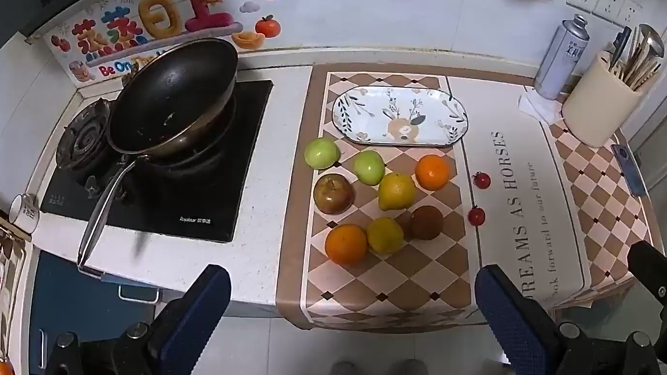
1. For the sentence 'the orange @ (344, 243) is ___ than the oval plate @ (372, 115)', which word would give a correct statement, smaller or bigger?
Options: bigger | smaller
smaller
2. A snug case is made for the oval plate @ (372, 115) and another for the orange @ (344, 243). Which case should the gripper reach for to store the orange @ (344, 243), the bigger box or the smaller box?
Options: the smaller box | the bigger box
the smaller box
